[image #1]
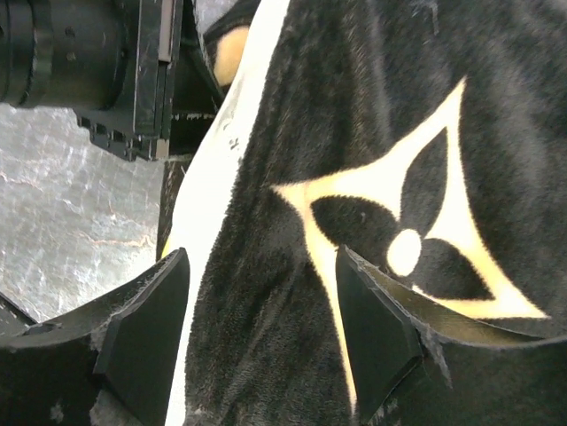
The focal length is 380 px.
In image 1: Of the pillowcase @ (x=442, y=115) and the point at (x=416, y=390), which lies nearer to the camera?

the point at (x=416, y=390)

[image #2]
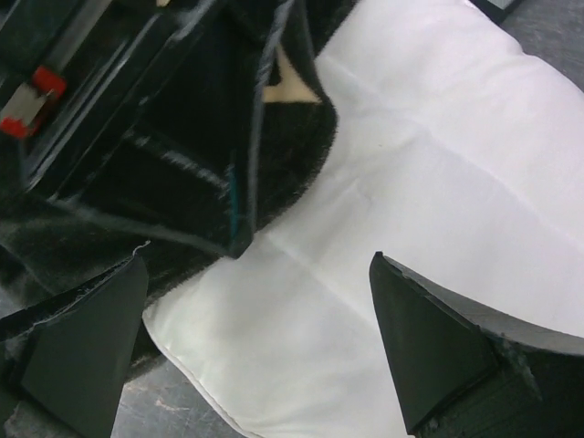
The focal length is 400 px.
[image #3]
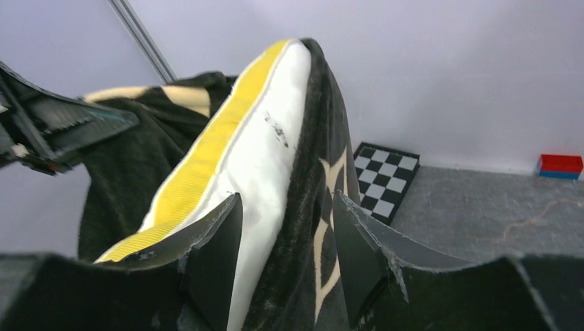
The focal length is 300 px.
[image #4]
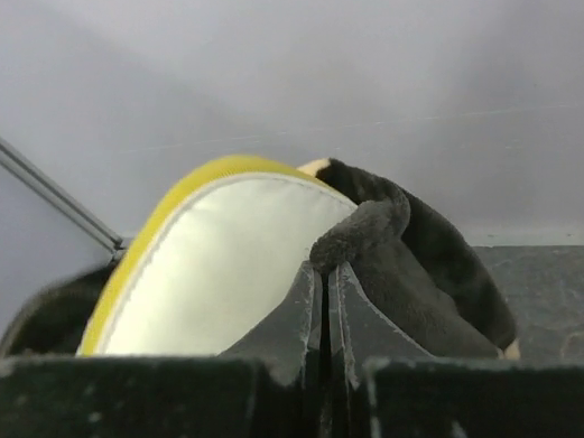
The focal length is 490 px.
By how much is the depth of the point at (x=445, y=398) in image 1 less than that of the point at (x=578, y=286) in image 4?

55.4 cm

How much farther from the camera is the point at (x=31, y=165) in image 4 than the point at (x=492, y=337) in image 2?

85.5 cm

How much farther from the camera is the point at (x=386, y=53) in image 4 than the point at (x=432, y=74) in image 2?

25.8 cm

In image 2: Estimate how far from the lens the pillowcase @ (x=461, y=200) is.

25.3 cm

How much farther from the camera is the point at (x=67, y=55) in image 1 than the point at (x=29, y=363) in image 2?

8.0 cm

